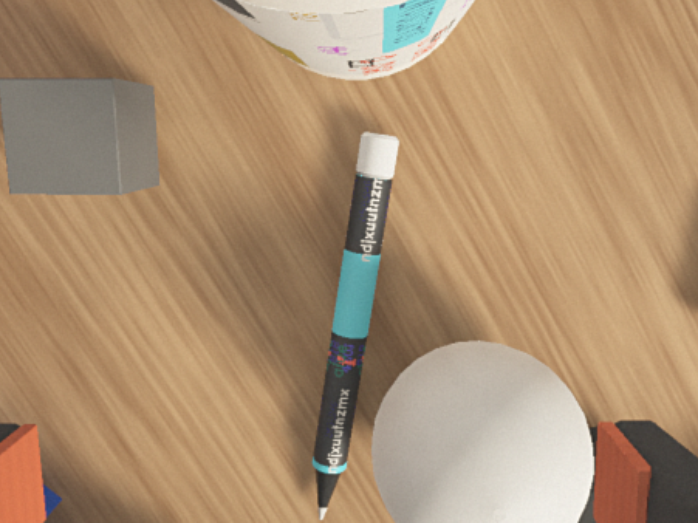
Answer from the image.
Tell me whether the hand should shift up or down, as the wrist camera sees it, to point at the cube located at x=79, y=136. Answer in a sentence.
To point right at the cube located at x=79, y=136, the image-frame shift for the gripper is up.
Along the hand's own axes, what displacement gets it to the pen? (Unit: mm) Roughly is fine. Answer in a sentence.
The move that takes the tool tip to the pen, in its own frame, is 4 millimetres to the right, 8 millimetres up and 74 millimetres forward.
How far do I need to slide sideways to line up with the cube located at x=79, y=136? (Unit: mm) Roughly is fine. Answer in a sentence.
Lining my fingers up with the cube located at x=79, y=136 takes a sideways move of 62 millimetres to the left.
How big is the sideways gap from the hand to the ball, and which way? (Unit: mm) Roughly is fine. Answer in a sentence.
Measured left/right from the fingertips, the ball sits 33 millimetres to the right.
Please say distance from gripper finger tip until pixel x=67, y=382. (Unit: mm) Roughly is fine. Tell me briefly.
Straight-line range from the fingertips to pixel x=67, y=382: 123 millimetres.
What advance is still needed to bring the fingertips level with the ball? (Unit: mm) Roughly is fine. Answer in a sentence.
The approach-axis offset between the TCP and the ball is 33 millimetres.
